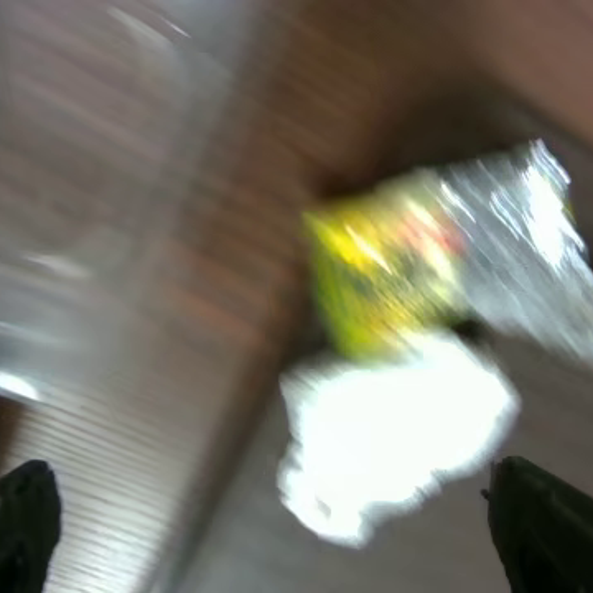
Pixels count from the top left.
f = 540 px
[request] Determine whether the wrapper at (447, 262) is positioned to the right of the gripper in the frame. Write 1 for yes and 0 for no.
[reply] 1
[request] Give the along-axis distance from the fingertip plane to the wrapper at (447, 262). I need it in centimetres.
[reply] 12.2 cm
